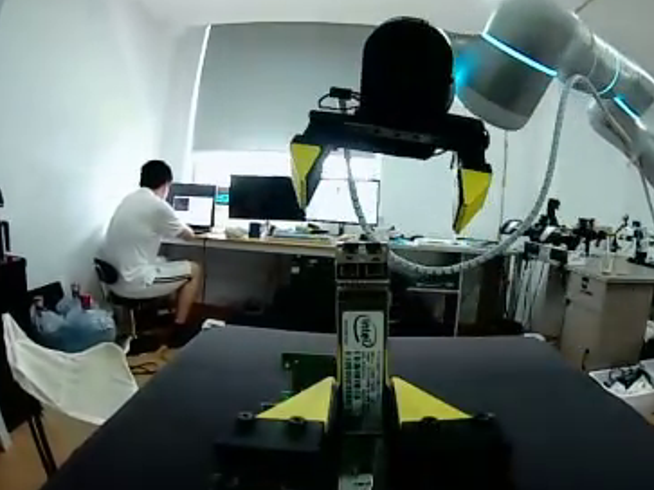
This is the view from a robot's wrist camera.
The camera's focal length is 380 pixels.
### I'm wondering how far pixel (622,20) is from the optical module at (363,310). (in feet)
10.4 feet

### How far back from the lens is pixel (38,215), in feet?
6.1 feet

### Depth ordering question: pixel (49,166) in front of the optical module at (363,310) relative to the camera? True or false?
false

